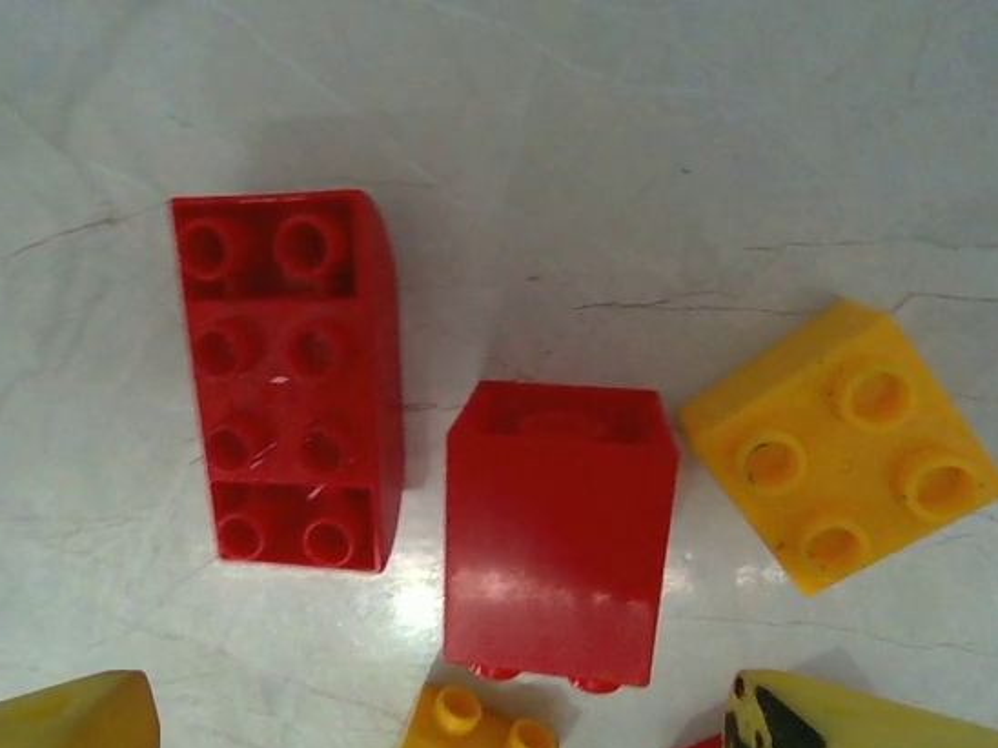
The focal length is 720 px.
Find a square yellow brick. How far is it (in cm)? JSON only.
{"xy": [845, 444], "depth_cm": 10.1}
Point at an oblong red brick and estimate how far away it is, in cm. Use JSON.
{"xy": [286, 379], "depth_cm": 11.6}
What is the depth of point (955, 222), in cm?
10.6
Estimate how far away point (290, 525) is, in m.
0.13
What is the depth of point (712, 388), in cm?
12.0
